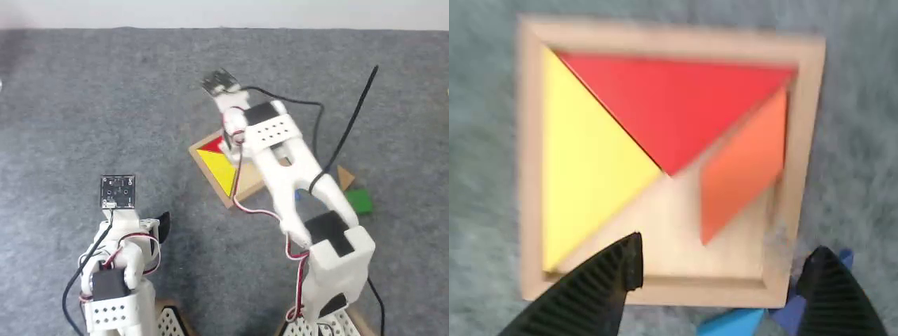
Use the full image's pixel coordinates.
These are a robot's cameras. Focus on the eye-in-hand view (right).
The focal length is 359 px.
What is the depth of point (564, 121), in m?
0.16
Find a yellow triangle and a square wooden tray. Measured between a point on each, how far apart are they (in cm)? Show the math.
Yellow triangle: at (586, 173), depth ≈ 16.2 cm
Square wooden tray: at (669, 30), depth ≈ 15.0 cm
Difference in the image plane ≈ 7.0 cm
Depth difference = 16.2 - 15.0 = 1.2 cm
Total distance = √(difference in the image plane² + depth difference²) = √(7.0² + 1.2²) = 7.1 cm
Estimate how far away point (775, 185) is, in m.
0.17
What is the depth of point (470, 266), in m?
0.18
